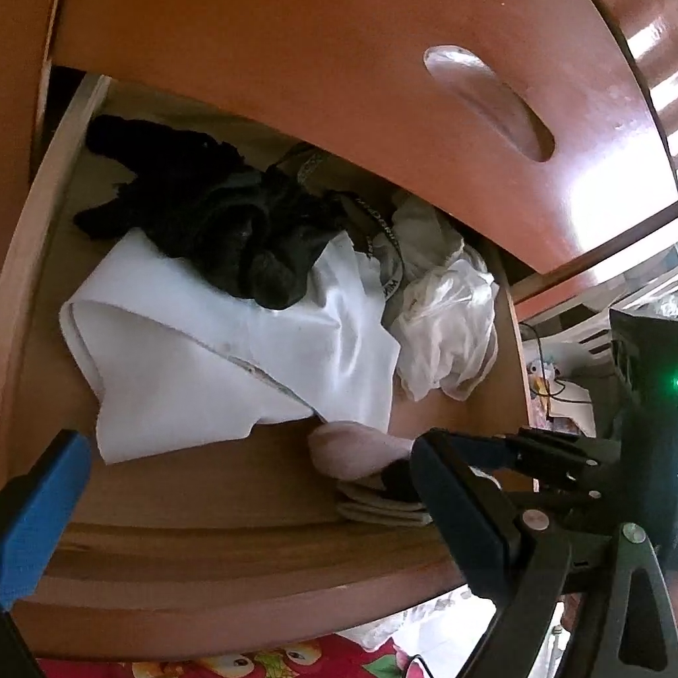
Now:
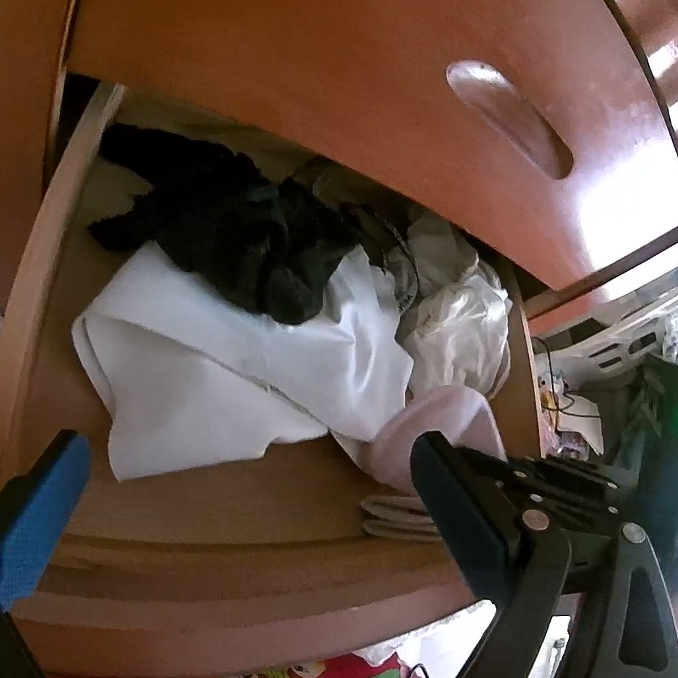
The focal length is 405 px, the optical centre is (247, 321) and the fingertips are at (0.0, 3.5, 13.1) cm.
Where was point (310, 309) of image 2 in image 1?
[294, 293]
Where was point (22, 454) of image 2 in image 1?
[13, 443]
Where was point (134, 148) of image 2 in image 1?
[119, 139]
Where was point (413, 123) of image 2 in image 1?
[393, 109]
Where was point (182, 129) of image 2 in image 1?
[166, 120]
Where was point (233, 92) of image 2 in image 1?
[213, 80]
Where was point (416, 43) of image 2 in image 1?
[393, 30]
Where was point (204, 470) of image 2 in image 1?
[191, 452]
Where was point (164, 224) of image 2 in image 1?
[147, 211]
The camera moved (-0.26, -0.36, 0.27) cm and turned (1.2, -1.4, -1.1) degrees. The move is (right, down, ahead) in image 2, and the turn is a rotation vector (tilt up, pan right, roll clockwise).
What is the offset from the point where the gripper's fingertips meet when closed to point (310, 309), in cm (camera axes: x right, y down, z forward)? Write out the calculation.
Same point in image 1: (294, 293)
Lens distortion: small
With the camera's turn undone = (294, 293) rotated by (-1.2, 1.4, 1.1) degrees = (304, 302)
Disparity in y = 302 − 309 = -7 px, too small to triangulate
Depth ≈ 21.9 cm
Right of the camera = (x − centre x) × depth ÷ focal length = (310 − 247) × 21.9 ÷ 405 = 3.4 cm
Down from the camera = (y − centre y) × depth ÷ focal length = (309 − 321) × 21.9 ÷ 405 = -0.6 cm
From the fingertips = (right, down, depth) − fingertips = (3.4, -0.6, 21.9) − (0.0, 3.5, 13.1) = (3.4, -4.1, 8.8) cm
Between the fingers? no
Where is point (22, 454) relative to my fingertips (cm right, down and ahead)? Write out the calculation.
Same point in image 1: (13, 443)
Lens distortion: too large to triangulate
Depth ≈ 15.8 cm
Right of the camera ≈ -10.3 cm
Down from the camera ≈ 6.1 cm
From the fingertips = (right, down, depth) − fingertips = (-10.3, 6.1, 15.8) − (0.0, 3.5, 13.1) = (-10.3, 2.6, 2.7) cm
Between the fingers? no
